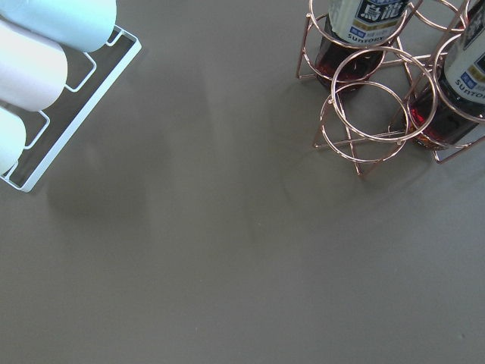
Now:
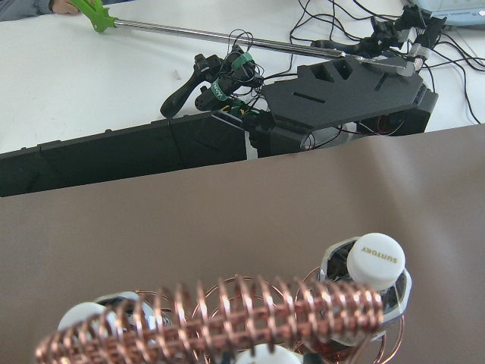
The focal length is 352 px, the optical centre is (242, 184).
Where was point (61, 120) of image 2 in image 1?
out of view
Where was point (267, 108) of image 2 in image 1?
out of view
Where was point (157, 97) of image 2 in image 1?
out of view
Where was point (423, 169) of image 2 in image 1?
out of view
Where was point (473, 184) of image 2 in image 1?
out of view
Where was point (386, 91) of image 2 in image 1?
out of view
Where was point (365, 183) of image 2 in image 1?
out of view
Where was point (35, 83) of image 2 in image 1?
out of view
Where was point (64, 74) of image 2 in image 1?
out of view
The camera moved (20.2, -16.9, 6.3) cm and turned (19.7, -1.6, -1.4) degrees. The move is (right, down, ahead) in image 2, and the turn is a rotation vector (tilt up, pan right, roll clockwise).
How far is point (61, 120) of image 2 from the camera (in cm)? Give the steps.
Match in image 1: out of view, so can't triangulate
Depth ≈ 70.4 cm
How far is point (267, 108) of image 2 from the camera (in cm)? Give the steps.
Match in image 1: out of view, so can't triangulate
Depth ≈ 61.8 cm
